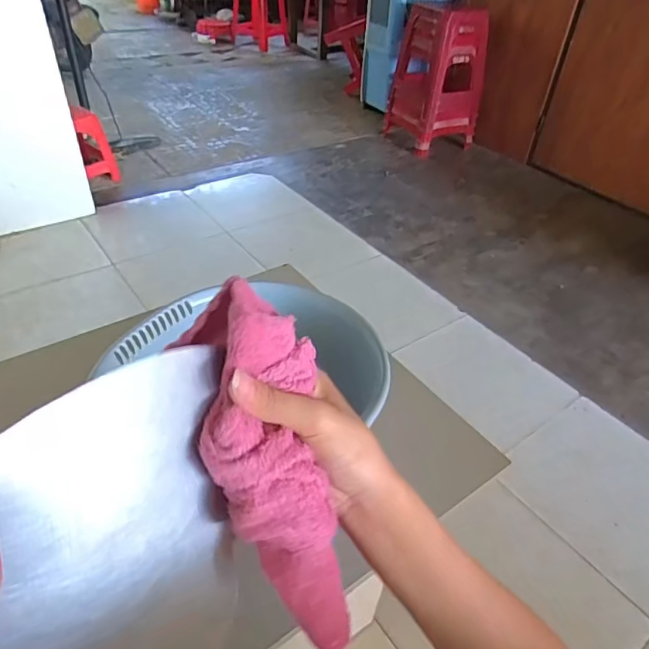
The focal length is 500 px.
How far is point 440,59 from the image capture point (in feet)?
7.26

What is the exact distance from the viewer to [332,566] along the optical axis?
0.26 m

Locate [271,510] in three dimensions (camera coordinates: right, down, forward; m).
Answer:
(-0.026, 0.091, 0.244)

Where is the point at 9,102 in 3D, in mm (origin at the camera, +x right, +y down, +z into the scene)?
(-986, -696, 1615)

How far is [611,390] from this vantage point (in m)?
1.45

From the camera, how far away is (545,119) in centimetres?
229.7

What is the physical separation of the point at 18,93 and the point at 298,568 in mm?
1862

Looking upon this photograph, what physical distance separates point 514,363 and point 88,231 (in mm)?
1471

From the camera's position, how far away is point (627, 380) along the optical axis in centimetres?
139.8

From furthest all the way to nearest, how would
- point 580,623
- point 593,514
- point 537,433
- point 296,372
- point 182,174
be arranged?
point 182,174 > point 537,433 > point 593,514 > point 580,623 > point 296,372

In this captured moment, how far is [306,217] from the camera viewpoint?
1.83m

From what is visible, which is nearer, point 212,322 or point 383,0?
point 212,322

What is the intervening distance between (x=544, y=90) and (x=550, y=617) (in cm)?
214.3

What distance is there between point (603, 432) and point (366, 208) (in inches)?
47.90

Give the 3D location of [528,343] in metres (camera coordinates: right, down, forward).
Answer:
(0.593, 0.056, 1.437)

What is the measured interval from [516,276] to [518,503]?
0.95 m

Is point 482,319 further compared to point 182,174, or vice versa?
point 182,174

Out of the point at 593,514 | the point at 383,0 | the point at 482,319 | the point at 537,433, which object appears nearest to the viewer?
the point at 593,514

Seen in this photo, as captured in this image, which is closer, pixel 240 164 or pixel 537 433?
pixel 537 433

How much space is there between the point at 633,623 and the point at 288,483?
3.186 ft

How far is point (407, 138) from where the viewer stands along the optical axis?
2524 millimetres

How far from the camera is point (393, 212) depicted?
2.03 m

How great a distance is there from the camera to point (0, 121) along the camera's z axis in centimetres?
162.0
